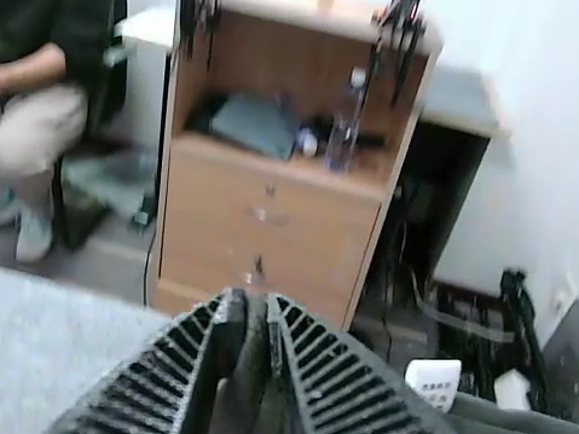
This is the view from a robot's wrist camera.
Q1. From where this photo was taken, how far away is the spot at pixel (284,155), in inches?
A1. Close to 48.2 in.

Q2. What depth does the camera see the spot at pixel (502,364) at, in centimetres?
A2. 164.5 cm.

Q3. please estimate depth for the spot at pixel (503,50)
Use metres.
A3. I'd say 1.770 m.

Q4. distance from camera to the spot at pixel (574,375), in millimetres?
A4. 1364 mm or so.

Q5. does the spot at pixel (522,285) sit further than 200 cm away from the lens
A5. no

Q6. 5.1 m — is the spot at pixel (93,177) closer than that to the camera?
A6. yes

